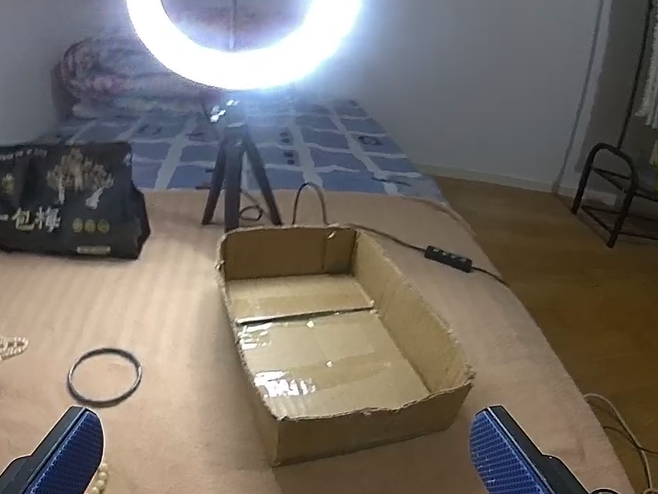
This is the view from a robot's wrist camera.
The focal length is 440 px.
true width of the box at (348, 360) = 18.5 centimeters
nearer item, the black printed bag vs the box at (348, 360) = the box
